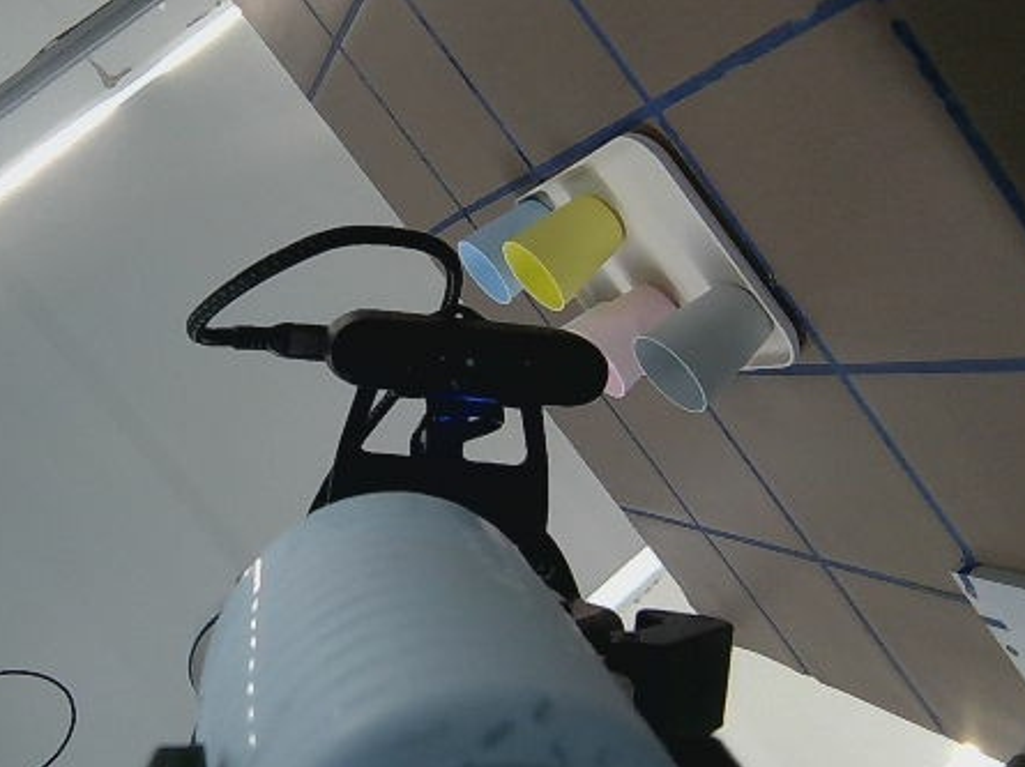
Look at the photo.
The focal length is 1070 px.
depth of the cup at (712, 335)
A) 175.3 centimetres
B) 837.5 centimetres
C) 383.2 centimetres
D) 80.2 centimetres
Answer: D
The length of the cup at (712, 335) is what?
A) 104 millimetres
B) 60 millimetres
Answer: A
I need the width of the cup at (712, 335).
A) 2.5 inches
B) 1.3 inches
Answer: A
